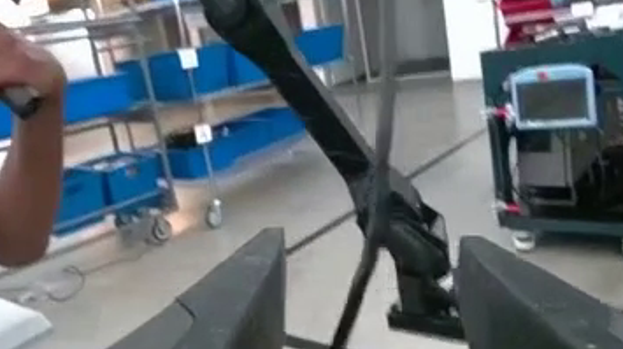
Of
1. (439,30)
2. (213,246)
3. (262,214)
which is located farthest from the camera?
(439,30)

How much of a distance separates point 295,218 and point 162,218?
2.657ft

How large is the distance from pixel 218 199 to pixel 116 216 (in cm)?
67.7

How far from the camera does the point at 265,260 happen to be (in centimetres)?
9.0

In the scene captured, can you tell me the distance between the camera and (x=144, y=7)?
11.518ft

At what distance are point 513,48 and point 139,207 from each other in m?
2.30

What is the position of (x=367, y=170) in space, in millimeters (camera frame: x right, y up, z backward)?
(57, 4, -576)

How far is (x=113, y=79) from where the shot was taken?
3405 millimetres

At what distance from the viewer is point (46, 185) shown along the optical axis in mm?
506

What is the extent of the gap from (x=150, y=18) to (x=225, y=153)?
3.256 feet

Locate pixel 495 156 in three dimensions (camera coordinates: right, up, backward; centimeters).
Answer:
(79.4, 7.6, -243.0)

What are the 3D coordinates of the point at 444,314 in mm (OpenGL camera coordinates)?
(135, -142, -577)

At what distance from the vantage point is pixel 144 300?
2659mm

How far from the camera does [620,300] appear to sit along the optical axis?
1941 millimetres

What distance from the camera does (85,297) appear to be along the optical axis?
2816 mm

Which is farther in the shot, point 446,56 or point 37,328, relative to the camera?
point 446,56

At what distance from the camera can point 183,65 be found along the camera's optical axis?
3404 mm

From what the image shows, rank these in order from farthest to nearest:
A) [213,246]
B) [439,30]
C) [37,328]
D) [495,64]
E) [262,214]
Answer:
[439,30]
[262,214]
[213,246]
[495,64]
[37,328]

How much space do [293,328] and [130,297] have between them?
38.13 inches

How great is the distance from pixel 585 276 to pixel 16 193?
211.7 centimetres

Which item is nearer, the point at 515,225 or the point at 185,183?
the point at 515,225

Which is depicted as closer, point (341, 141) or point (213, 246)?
point (341, 141)

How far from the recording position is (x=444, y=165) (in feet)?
12.70
